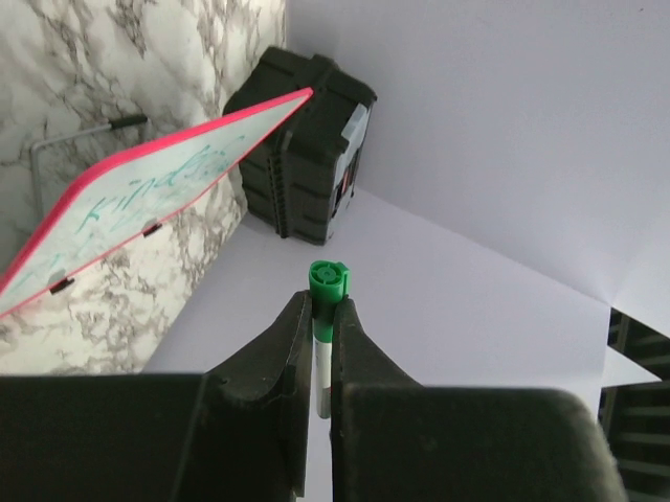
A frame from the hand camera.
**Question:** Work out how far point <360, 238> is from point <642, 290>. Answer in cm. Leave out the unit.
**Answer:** 66.3

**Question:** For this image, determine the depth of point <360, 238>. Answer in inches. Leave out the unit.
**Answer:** 41.3

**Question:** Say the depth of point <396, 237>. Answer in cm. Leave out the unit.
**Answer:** 105.9

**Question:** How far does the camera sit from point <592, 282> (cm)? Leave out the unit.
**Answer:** 99.2

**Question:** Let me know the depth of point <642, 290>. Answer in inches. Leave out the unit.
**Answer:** 36.6

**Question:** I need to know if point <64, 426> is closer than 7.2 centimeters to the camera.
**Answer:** yes

